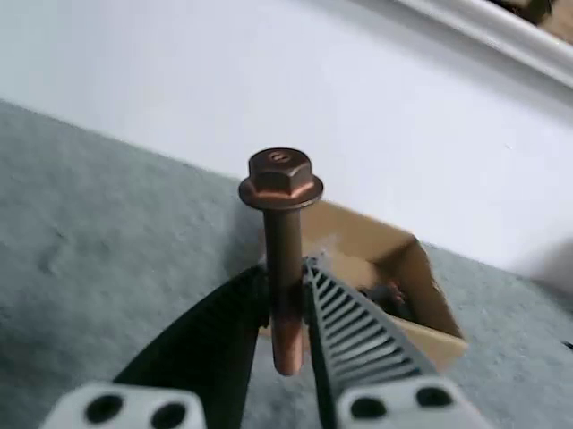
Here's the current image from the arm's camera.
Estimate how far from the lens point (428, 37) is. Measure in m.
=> Approx. 0.409 m
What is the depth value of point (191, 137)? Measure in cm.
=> Approx. 44.4 cm
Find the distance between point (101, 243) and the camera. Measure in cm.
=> Approx. 30.8 cm
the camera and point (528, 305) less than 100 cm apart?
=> Yep
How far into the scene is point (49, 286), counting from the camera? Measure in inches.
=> Approx. 10.0 in
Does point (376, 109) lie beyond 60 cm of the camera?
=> Nope
